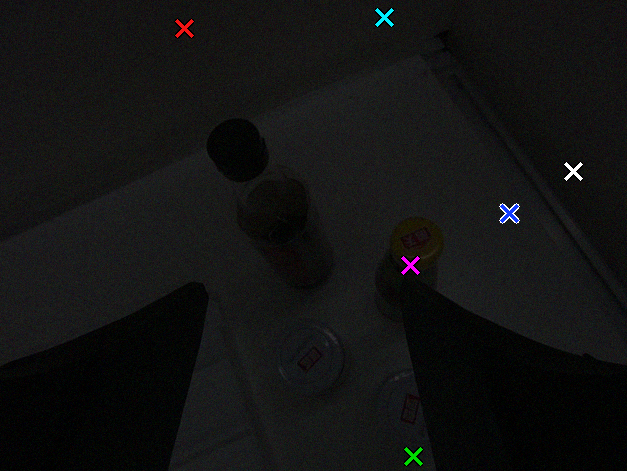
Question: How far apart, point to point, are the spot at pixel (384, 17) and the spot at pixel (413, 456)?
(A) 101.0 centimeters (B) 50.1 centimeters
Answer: B

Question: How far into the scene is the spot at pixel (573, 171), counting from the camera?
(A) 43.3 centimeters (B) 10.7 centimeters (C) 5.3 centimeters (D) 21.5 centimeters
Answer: A

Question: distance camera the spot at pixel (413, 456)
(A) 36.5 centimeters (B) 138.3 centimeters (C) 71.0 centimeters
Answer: A

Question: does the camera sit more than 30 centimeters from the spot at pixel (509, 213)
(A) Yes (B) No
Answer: A

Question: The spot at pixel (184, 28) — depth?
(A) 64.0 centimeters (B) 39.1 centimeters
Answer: B

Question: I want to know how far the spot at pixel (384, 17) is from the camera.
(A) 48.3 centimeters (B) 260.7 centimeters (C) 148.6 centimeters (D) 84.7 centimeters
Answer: A

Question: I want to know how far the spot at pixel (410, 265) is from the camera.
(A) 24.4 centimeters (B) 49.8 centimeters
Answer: A

